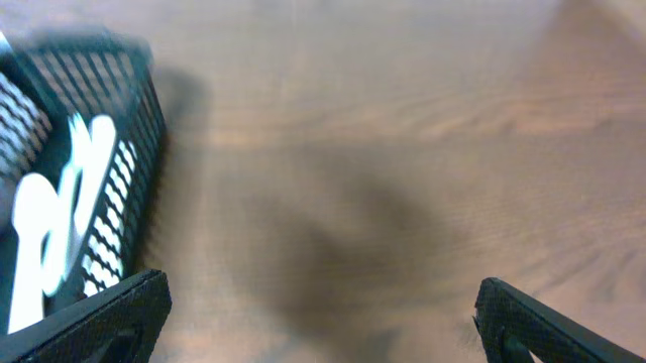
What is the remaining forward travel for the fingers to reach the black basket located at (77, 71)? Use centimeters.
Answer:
About 23.3 centimeters
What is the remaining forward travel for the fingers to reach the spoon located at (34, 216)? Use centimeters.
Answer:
About 15.2 centimeters
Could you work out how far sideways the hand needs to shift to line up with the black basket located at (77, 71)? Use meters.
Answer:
Left by 0.220 meters
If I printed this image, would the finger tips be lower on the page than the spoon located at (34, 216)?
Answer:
Yes
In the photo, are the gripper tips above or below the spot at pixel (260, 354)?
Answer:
Above
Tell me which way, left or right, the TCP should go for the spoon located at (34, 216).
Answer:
Left
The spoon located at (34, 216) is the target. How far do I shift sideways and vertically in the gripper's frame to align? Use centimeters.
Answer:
Left by 23.1 centimeters / down by 6.4 centimeters
